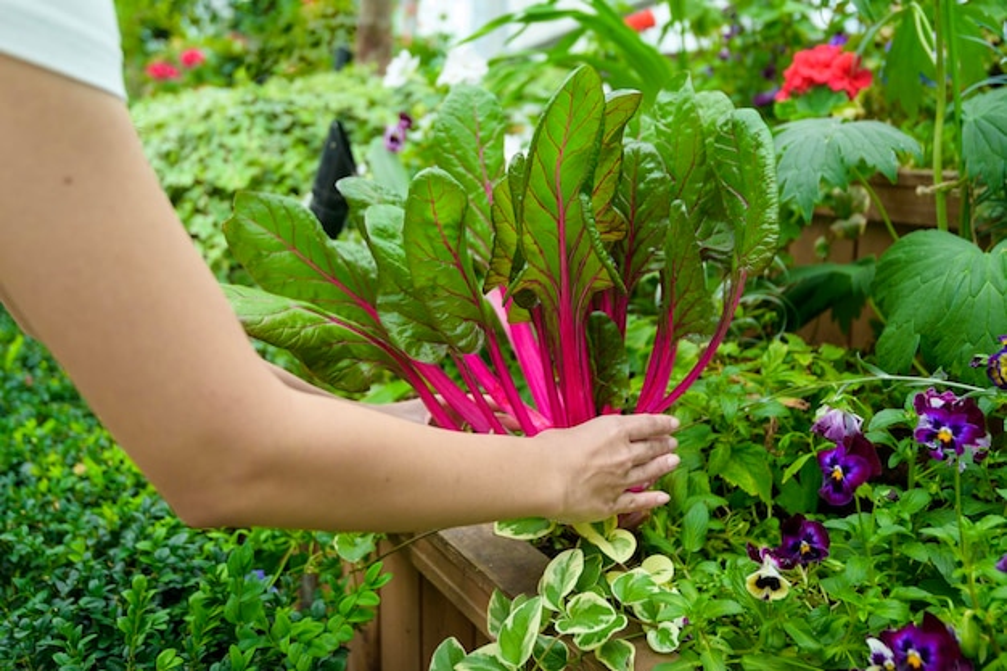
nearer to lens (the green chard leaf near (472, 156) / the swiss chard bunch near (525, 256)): The swiss chard bunch.
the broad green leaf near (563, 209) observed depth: 43.9 inches.
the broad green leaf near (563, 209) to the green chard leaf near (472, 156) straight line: 8.7 inches.
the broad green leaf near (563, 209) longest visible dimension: 8.1 inches.
